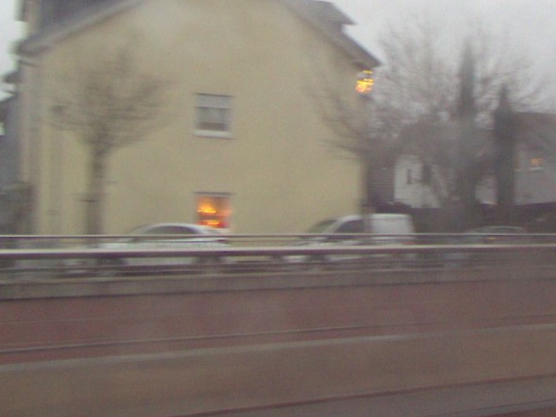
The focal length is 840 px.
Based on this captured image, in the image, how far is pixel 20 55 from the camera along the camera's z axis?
2331cm

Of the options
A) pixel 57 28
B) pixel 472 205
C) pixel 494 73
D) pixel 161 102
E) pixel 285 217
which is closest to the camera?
pixel 57 28

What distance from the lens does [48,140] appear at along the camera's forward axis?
23369 millimetres

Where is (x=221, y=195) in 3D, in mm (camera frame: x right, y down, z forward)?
(-1687, -387, 25538)

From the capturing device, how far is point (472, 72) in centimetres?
3160

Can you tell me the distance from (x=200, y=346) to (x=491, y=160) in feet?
69.3

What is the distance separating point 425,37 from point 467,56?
6.73 feet

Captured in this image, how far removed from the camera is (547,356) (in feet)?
22.3

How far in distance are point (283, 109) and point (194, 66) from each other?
309 cm

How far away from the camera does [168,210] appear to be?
976 inches

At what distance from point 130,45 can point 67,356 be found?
12.8m

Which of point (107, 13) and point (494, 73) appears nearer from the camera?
point (107, 13)

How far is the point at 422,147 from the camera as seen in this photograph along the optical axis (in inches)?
1326

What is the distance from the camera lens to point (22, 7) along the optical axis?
2789cm

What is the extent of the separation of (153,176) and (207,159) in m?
1.76

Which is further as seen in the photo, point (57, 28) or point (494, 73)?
point (494, 73)

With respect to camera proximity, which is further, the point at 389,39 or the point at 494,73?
the point at 494,73

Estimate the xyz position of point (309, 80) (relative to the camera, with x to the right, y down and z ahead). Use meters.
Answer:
(1.00, -3.92, 26.77)

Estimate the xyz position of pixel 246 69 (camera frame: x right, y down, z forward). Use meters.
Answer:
(-0.93, -4.09, 25.82)

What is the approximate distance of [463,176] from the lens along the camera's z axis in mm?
31510

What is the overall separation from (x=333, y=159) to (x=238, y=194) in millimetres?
3468

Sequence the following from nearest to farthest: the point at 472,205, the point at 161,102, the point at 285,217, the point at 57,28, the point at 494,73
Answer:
the point at 57,28 → the point at 161,102 → the point at 285,217 → the point at 472,205 → the point at 494,73

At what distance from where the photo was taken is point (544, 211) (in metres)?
30.8
